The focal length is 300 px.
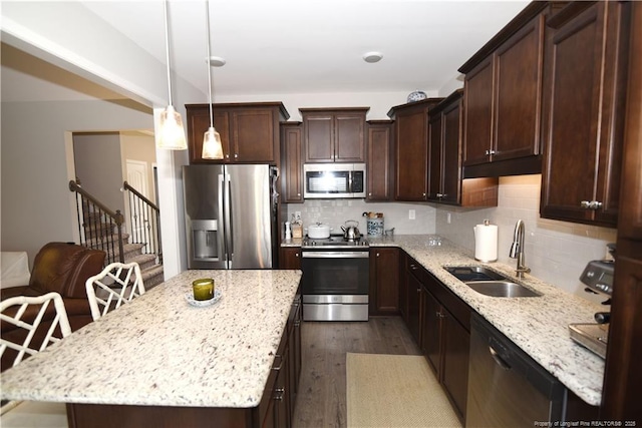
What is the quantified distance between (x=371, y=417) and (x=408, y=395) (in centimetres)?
37

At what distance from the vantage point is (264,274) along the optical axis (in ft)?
7.16

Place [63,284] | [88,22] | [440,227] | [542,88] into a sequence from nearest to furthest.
[542,88]
[88,22]
[63,284]
[440,227]

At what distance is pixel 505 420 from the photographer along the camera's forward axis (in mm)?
1312

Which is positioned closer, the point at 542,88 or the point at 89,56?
the point at 542,88

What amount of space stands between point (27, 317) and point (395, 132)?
3894 millimetres

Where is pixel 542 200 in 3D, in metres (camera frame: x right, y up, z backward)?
(1.06, 0.06, -1.42)

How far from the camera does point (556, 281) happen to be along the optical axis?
1.81 meters

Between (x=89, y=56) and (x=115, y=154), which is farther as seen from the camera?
(x=115, y=154)

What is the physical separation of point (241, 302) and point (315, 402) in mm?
1127

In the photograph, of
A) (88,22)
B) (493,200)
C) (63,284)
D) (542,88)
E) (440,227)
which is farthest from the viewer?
(440,227)

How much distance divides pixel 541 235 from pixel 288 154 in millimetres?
2592

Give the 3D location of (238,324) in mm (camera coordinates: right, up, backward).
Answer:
(-376, -501, -1348)

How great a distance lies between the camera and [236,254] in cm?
310

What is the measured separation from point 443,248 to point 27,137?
5.49 m

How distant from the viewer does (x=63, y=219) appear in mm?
4133

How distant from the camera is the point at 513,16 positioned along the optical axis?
205cm

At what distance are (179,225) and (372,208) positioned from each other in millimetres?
2332

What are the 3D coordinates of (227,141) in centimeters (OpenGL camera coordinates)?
(-105, 81, -333)

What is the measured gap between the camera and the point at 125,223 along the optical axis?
5773mm

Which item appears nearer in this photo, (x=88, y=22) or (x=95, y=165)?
(x=88, y=22)

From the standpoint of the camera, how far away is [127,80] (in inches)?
89.9

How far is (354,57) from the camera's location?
2.70 metres
